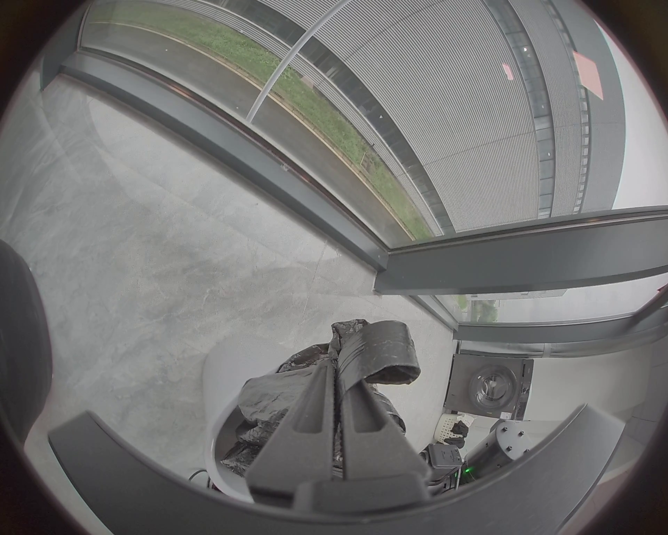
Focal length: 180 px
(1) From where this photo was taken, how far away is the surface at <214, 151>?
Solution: 29.6 cm
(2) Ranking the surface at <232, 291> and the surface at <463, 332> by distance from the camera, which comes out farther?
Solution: The surface at <463, 332>
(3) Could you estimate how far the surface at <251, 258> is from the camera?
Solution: 36.9 cm
